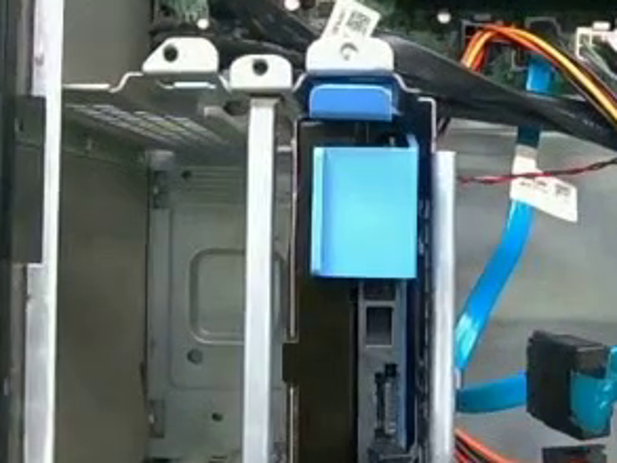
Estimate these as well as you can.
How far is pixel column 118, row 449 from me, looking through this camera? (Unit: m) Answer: The camera is 0.279 m from pixel column 118, row 449.
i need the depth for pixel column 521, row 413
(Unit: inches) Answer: I'd estimate 12.5 in.
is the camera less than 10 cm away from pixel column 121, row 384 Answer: no
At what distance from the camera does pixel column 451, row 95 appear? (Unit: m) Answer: Roughly 0.243 m.
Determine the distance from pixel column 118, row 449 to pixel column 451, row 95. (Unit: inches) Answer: Roughly 6.1 in.
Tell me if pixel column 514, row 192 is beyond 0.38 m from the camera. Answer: no
